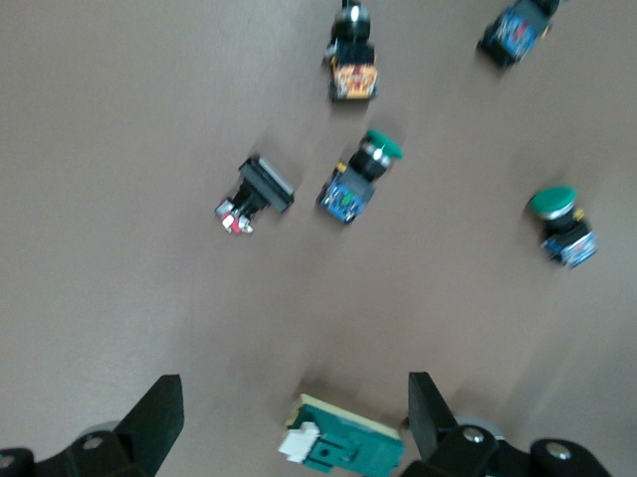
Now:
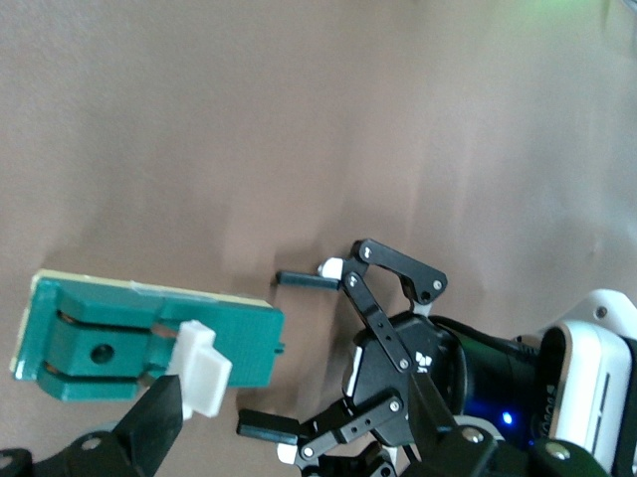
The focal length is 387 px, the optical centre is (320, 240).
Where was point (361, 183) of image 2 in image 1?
[474, 377]
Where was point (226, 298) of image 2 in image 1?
[376, 426]
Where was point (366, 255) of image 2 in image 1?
hidden
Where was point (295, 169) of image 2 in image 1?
[434, 365]
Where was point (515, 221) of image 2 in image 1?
[595, 419]
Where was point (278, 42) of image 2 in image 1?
[446, 299]
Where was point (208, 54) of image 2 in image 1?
[406, 305]
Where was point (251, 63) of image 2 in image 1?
[427, 310]
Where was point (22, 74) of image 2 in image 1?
[322, 313]
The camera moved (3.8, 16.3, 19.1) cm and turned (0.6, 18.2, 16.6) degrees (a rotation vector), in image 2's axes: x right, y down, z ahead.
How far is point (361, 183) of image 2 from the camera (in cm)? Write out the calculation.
Same point in image 1: (474, 377)
Lens distortion: small
Corrected for the turn = (474, 377) rotated by (-0.6, -18.2, -16.6) degrees = (375, 341)
Disparity in y = 341 - 183 = 158 px
Pixels from centre = 341 - 240 = 101 px
Depth = (focal length * move down - pixels from centre * move ahead) / disparity = (387 * 16.3 - 101 * 19.1) / 158 = (6308.1 - 1929.1) / 158 = 4379 / 158 = 27.7 cm
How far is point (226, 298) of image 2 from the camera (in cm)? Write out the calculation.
Same point in image 1: (376, 426)
Lens distortion: small
Corrected for the turn = (376, 426) rotated by (-0.6, -18.2, -16.6) degrees = (305, 422)
Disparity in y = 422 - 298 = 124 px
Pixels from centre = 422 - 240 = 182 px
Depth = (focal length * move down - pixels from centre * move ahead) / disparity = (387 * 16.3 - 182 * 19.1) / 124 = (6308.1 - 3476.2) / 124 = 2831.9 / 124 = 22.8 cm
